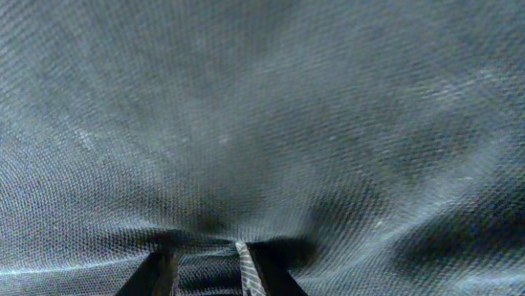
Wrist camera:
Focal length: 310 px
In the wrist camera image, pointing straight at the garment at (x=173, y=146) requires the gripper to move up.
The lateral offset of the garment from the gripper fingertips is 1cm left.
From the look of it, the garment is 7cm from the camera.
